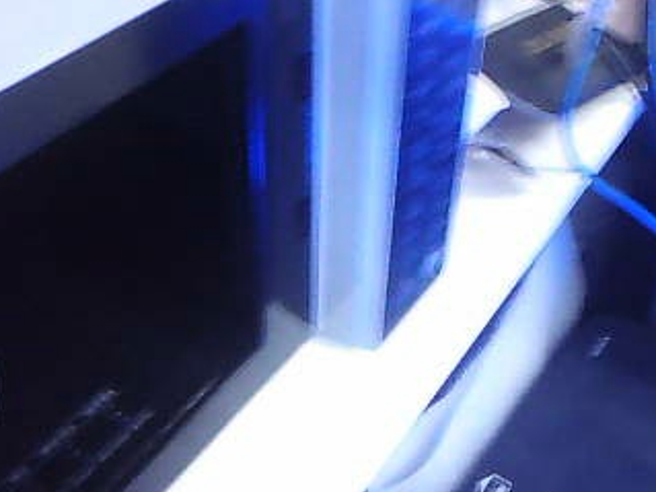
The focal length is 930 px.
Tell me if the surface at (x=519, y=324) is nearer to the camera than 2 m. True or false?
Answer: true
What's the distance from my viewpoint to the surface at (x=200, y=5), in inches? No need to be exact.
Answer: 12
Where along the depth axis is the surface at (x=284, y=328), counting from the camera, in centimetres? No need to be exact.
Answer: 52
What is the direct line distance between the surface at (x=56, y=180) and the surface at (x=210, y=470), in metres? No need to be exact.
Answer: 0.18
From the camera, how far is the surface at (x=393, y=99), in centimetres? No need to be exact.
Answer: 40
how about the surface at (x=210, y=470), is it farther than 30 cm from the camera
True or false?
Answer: true
